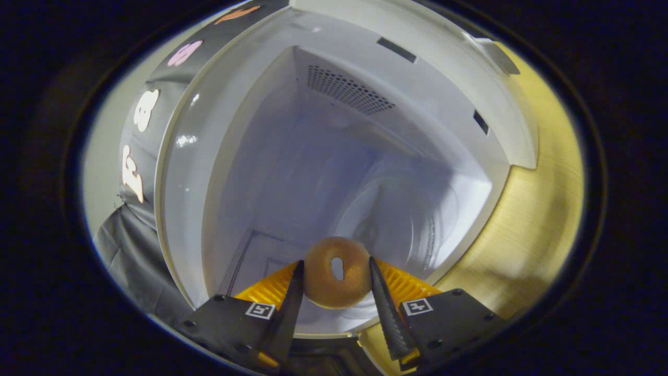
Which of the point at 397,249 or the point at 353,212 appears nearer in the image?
the point at 397,249

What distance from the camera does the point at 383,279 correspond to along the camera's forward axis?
3.89 inches

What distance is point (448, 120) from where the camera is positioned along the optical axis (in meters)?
0.08

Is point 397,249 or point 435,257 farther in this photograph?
point 397,249

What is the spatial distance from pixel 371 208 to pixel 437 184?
11.4 centimetres

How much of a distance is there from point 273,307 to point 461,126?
0.16 meters

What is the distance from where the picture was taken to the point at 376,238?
0.698 feet

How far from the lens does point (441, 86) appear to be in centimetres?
6.7

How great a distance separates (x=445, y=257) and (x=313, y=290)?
0.12m

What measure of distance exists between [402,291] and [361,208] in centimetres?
19.7

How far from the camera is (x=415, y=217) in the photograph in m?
0.17

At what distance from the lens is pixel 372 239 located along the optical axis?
0.22m

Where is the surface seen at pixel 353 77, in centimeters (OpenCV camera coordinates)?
(1.0, -7.1, 7.1)

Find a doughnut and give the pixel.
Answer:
(337, 279)

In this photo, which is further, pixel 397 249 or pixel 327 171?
pixel 327 171

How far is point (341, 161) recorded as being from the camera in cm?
32.8

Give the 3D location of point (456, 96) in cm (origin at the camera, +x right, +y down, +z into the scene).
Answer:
(7.8, -6.9, 6.9)

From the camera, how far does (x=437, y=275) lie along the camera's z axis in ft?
0.41
